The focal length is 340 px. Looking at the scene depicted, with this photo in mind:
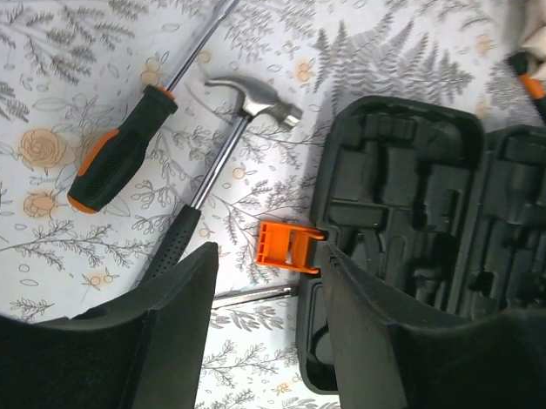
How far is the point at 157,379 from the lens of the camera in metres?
0.074

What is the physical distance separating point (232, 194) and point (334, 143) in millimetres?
89

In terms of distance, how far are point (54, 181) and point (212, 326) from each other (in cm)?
16.4

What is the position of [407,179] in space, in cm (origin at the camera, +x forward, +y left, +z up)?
(27.8, -11.1, 2.0)

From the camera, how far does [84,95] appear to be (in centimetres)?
23.3

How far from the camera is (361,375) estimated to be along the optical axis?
8.4cm

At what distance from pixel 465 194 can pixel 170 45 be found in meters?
0.270

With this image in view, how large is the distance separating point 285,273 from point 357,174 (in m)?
0.104

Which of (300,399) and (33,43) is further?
(300,399)

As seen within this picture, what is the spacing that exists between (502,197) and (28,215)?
0.403 metres

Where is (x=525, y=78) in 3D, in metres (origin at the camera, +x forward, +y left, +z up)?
(0.315, -0.239, 0.119)

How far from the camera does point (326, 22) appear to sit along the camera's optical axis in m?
0.268

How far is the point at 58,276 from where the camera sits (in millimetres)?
248

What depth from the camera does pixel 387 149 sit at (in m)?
0.270

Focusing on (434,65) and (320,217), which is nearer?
(320,217)

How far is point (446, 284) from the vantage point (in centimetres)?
30.5

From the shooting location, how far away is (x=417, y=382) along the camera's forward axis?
5.8cm

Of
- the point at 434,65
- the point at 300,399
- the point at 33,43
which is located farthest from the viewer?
the point at 300,399

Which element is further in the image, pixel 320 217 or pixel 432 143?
pixel 432 143

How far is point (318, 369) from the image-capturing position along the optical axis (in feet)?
0.977

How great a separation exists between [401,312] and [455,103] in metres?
0.299

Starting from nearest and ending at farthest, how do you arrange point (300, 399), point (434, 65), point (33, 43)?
point (33, 43), point (434, 65), point (300, 399)

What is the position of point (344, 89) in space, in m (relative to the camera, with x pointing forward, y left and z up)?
(0.280, -0.059, 0.096)
